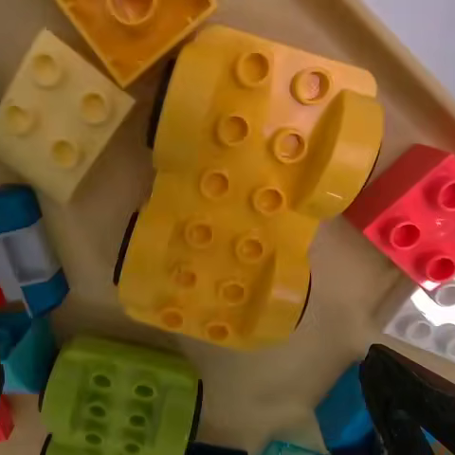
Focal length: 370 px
Is the list [the red brick at pixel [424, 213], the orange-yellow brick at pixel [140, 32]] already sorted by image x from smallest to largest, with x growing rightward?
1: no
2: yes
1: no
If the pale yellow brick at pixel [59, 114] got shoved away from the red brick at pixel [424, 213], would it move to the right from the camera's view?
1: yes
2: no
2: no
To stack the pale yellow brick at pixel [59, 114] on top of the orange-yellow brick at pixel [140, 32], which way across the picture must the pale yellow brick at pixel [59, 114] be moved, left or right?
1: right
2: left
1: right
To drag a selection box from the center of the red brick at pixel [424, 213] to the center of the orange-yellow brick at pixel [140, 32] in top-origin pixel coordinates, would the y displacement be positive or negative?
1: negative
2: positive
1: negative
